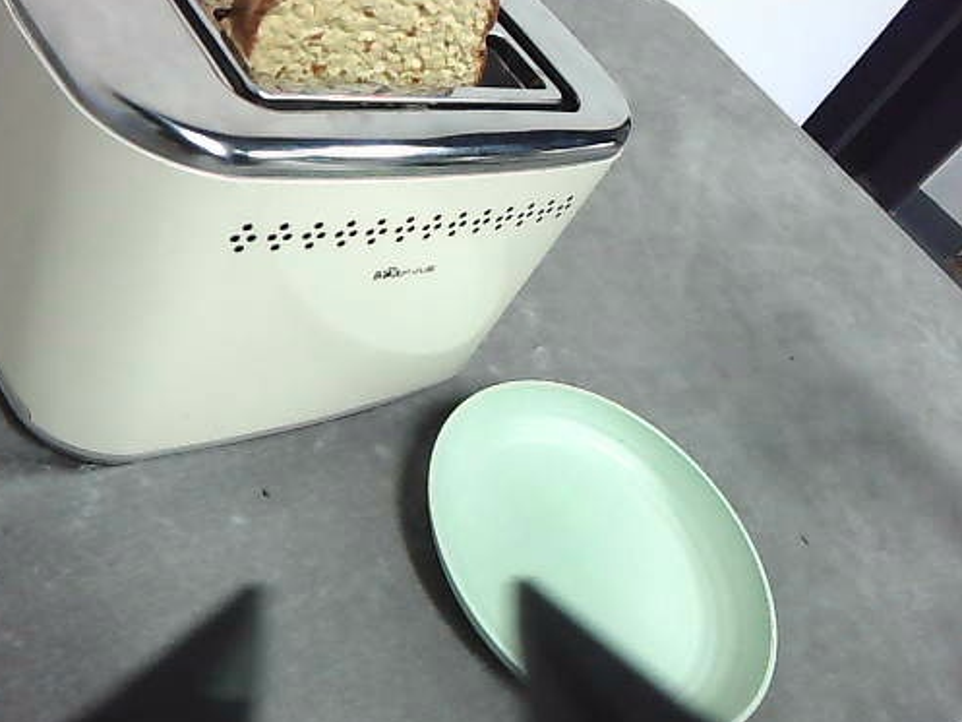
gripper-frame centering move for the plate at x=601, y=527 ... 11.5 cm to the right, 16.7 cm down
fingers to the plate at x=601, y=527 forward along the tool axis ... 32.3 cm
